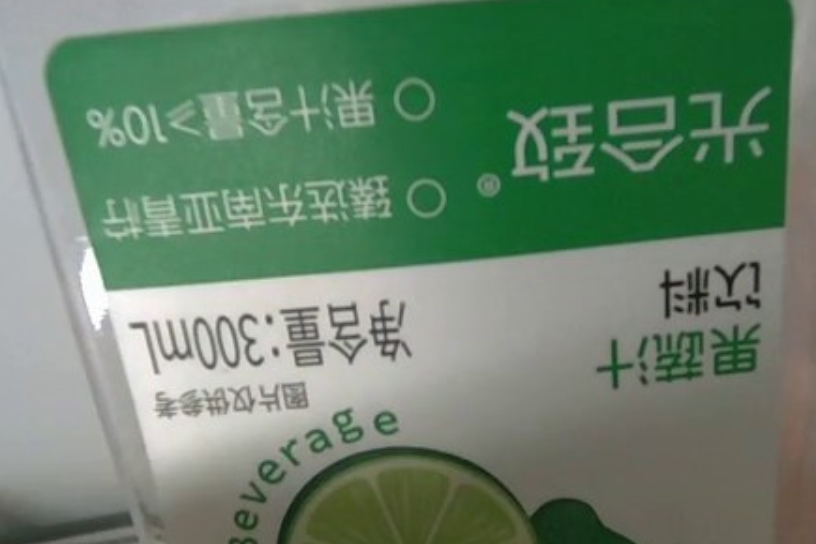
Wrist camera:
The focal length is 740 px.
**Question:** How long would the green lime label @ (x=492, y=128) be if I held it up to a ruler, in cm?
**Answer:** 5.3cm

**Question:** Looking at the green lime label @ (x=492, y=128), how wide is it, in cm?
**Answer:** 1.8cm

